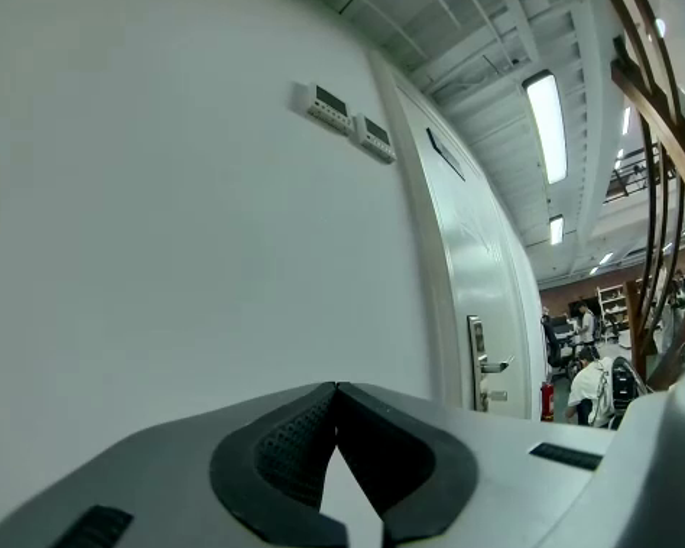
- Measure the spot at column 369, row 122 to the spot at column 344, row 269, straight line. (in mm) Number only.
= 333
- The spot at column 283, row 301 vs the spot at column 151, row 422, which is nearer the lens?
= spot at column 151, row 422
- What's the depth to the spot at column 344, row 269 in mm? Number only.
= 253
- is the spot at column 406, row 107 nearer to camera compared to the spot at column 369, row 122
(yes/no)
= no
